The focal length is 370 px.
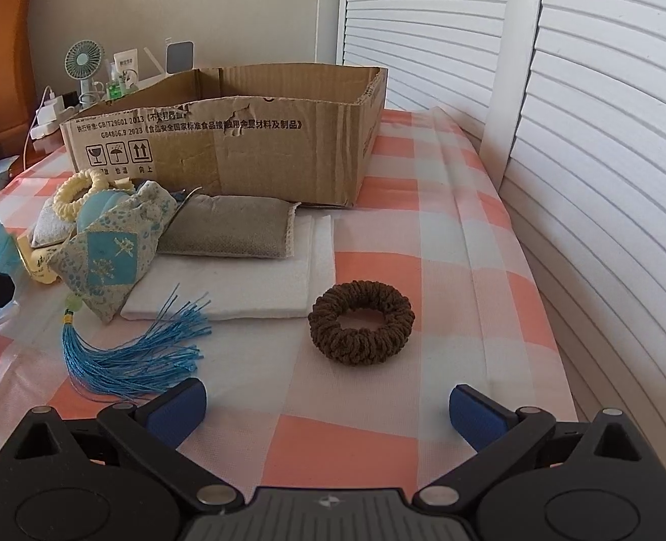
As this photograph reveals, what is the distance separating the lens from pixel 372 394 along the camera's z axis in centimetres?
15.0

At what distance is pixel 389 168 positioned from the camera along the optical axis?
33.0 cm

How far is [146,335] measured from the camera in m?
0.171

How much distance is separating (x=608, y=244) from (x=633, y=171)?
0.223ft

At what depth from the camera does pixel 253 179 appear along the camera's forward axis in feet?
0.847

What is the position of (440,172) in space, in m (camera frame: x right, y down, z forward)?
(0.098, -0.091, 0.329)

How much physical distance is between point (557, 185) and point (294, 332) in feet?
0.947

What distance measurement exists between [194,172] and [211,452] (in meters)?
0.204

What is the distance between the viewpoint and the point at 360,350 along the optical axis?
0.505 ft

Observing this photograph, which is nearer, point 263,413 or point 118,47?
point 263,413

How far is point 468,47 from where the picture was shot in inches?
17.28

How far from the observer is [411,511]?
0.050 m

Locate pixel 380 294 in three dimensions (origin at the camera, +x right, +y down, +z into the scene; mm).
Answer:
(22, 11, 176)

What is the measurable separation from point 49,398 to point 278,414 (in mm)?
115

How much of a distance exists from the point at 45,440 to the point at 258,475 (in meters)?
0.078

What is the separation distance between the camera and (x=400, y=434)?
0.443ft

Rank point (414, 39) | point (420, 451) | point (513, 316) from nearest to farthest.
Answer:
point (420, 451)
point (513, 316)
point (414, 39)

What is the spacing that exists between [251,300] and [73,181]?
18.4 centimetres

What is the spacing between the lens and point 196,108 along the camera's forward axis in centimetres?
22.9

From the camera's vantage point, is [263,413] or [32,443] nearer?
[32,443]

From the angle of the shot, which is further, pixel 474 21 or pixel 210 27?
pixel 210 27

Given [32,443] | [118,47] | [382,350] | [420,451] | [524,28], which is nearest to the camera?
[32,443]

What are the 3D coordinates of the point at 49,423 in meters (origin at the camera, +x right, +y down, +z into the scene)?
(-0.066, 0.034, 0.064)
